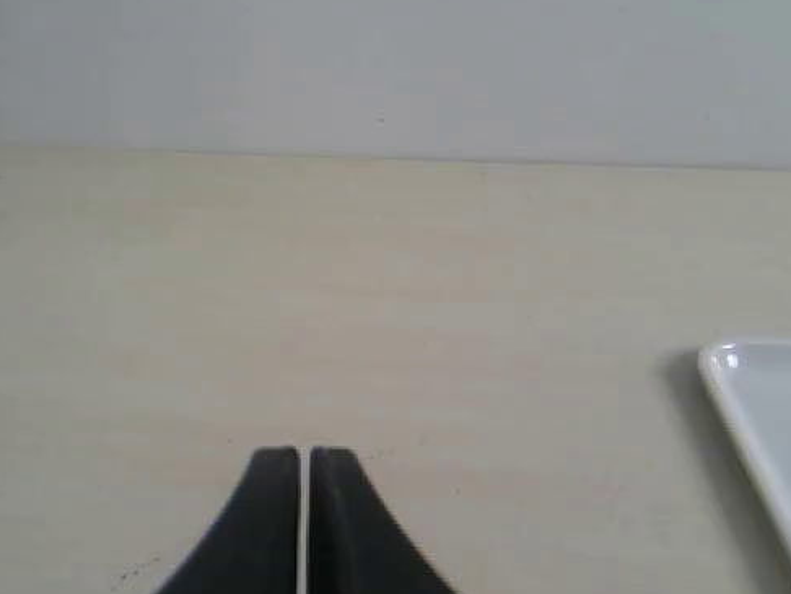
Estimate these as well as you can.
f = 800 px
Prompt: Report fingertip-to-tray at [762, 425] range.
Response: 349 millimetres

